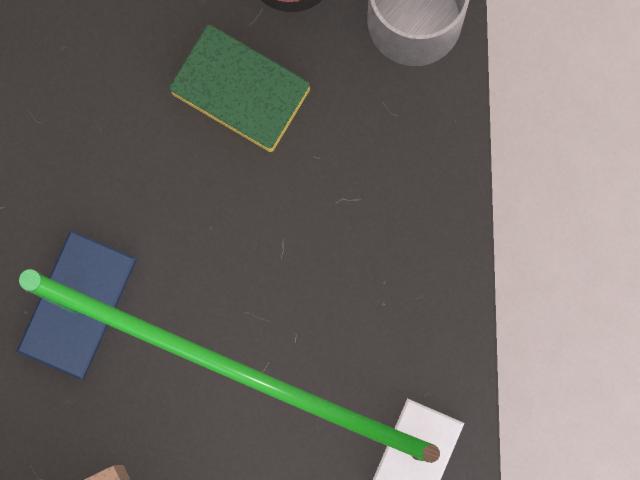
Operator: Tell me the distance from the viewpoint to the surface at (72, 275).
Robot: 1.69 metres.
Operator: How far does the sponge at (239, 88) lie from the point of view of this shot?
Robot: The depth is 1.69 metres.
Operator: Report the depth value at the surface at (439, 1).
Robot: Depth: 1.72 metres.
